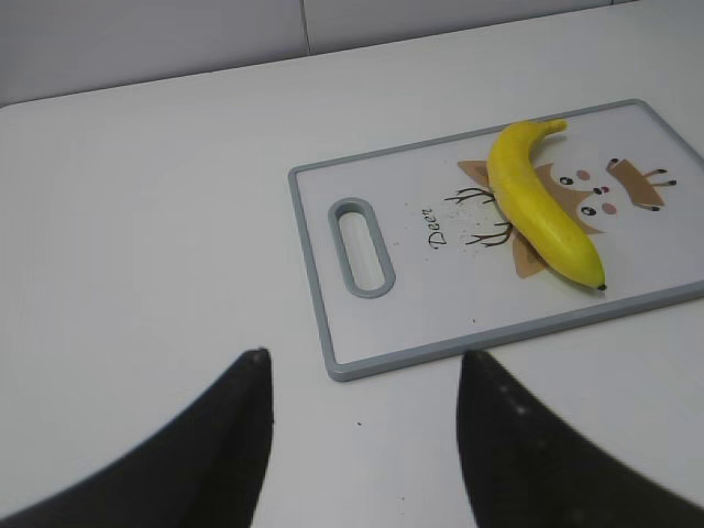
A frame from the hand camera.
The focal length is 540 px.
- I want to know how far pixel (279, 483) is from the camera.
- 32.9 cm
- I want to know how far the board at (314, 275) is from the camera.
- 42.9 cm
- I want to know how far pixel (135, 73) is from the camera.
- 64.3 cm
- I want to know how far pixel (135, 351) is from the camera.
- 39.8 cm
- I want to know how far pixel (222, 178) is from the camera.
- 51.9 cm
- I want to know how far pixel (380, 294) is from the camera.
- 41.0 cm
